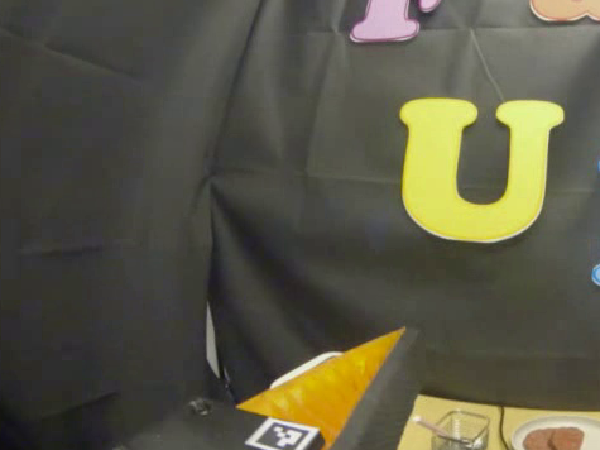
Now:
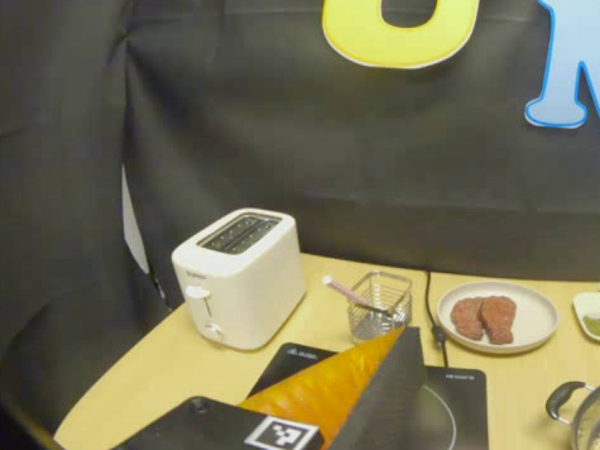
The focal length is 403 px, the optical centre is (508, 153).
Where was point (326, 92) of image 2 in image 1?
[409, 256]
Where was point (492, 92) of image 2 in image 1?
[562, 257]
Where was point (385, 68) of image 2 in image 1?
[465, 241]
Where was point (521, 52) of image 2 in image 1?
[586, 220]
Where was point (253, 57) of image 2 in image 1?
[337, 218]
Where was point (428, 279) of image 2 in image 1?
[502, 413]
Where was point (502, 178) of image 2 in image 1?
[574, 332]
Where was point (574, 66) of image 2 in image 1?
out of view
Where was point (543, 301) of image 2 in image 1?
out of view
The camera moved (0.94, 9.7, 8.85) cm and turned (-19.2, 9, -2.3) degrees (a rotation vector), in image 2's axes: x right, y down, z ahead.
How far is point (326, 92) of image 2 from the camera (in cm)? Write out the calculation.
In image 1: (409, 256)
Lens distortion: too large to triangulate
Estimated depth: about 72.7 cm
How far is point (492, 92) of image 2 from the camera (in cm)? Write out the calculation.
In image 1: (562, 257)
Lens distortion: too large to triangulate
Estimated depth: about 76.6 cm
